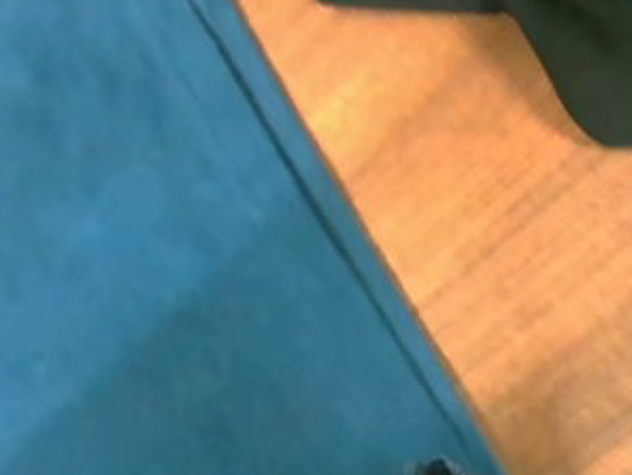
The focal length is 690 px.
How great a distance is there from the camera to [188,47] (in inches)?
11.16

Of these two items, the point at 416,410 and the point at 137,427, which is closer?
the point at 416,410

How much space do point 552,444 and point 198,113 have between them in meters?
0.18

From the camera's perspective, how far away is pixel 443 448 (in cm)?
23.6

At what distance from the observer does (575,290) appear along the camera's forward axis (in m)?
0.22

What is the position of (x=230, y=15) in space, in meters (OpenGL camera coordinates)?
(-0.031, 0.085, -0.279)

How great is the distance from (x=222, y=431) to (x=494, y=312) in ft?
0.37

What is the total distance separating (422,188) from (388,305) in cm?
4.4

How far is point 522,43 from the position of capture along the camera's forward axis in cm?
23.8

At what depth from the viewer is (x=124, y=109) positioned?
0.959 ft

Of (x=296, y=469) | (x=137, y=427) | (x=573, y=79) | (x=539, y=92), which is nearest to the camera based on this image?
(x=573, y=79)

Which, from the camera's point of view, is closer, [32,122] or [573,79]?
[573,79]

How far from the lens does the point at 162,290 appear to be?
28.0cm

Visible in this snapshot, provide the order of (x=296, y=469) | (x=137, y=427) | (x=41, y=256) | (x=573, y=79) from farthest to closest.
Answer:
(x=41, y=256), (x=137, y=427), (x=296, y=469), (x=573, y=79)

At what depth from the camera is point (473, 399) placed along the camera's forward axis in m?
0.23

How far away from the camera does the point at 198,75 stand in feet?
0.92

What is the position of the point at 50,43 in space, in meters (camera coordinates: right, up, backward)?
(-0.105, 0.078, -0.306)

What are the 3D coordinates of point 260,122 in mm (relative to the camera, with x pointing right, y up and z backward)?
(-19, 43, -271)

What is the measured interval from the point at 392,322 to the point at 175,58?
13.4cm

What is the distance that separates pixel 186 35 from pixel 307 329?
4.88 inches

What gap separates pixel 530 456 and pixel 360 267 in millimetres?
89

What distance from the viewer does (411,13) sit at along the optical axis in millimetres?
254

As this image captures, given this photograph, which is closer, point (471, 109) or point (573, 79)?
point (573, 79)
